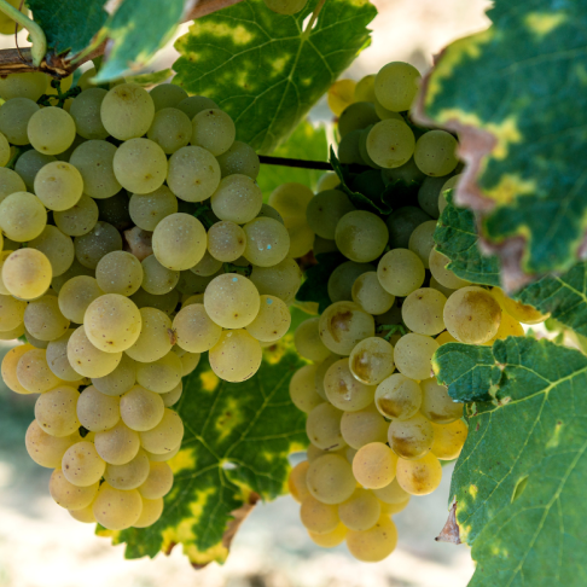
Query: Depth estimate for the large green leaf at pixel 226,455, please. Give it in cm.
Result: 36.0 centimetres.
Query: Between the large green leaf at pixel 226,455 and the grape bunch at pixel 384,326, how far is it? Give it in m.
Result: 0.085 metres.
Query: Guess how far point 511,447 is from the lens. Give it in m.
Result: 0.280 metres.
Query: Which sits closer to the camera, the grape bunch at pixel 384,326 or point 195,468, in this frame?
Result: The grape bunch at pixel 384,326.
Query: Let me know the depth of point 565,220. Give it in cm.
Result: 22.2 centimetres.
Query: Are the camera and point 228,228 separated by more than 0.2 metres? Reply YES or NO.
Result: YES.
